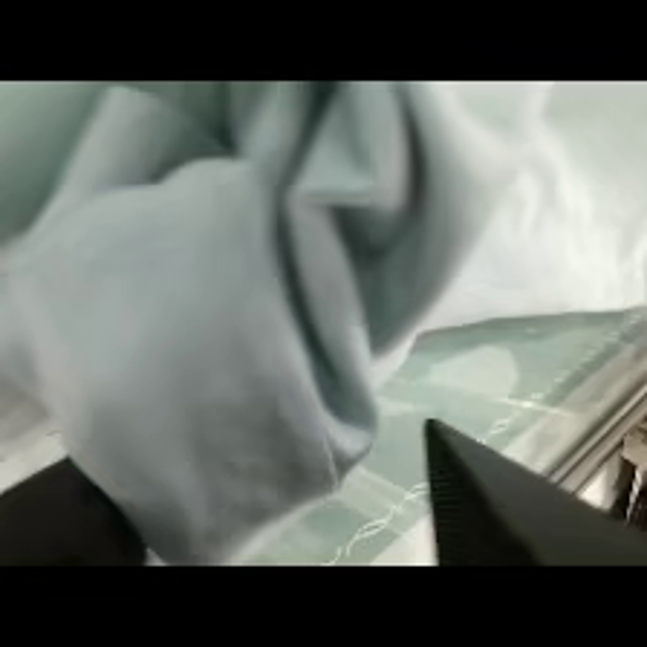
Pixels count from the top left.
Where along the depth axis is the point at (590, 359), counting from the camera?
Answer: 43.7 centimeters
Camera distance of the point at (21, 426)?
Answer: 16.4 centimeters
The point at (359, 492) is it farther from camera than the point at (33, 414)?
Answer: yes
